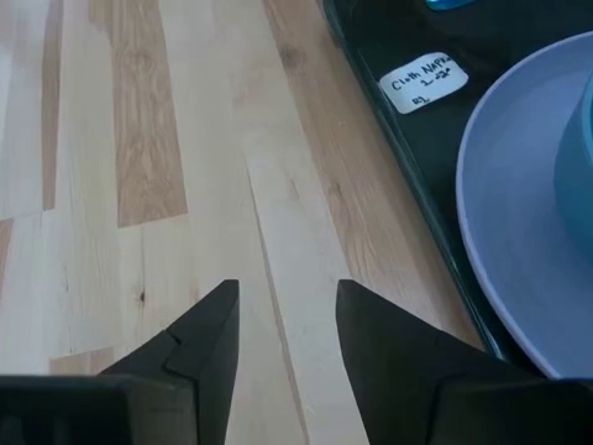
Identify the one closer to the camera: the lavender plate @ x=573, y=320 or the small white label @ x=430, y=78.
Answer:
The lavender plate
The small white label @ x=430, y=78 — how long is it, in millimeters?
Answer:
About 53 mm
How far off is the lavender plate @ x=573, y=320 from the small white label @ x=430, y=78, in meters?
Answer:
About 0.171 m
